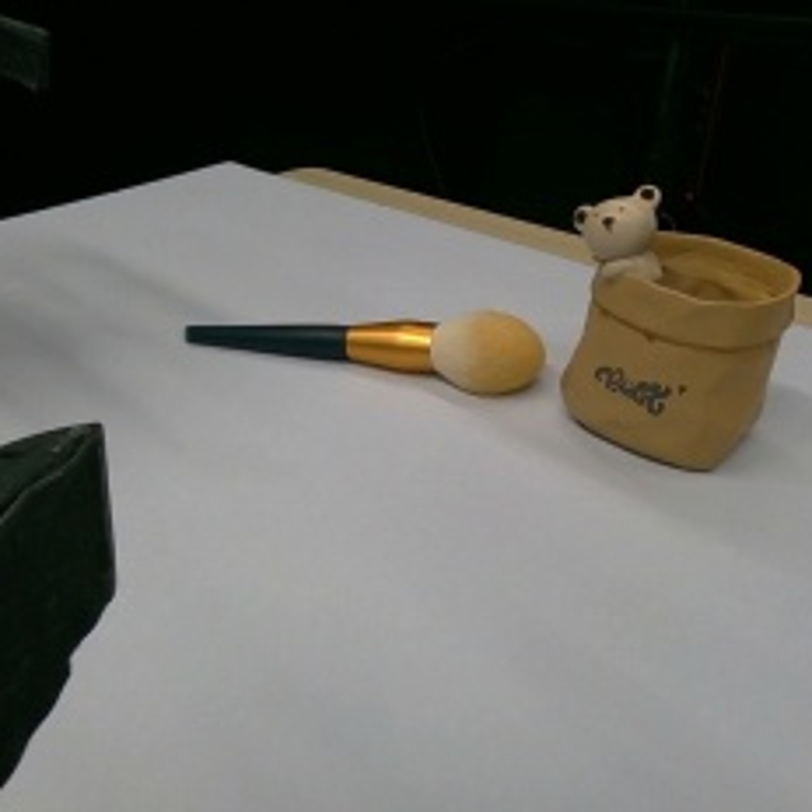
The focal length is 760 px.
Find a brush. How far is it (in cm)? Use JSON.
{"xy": [481, 348], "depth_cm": 35.3}
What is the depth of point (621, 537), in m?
0.280
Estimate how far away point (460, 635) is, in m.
0.242
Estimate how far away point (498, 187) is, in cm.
155.3
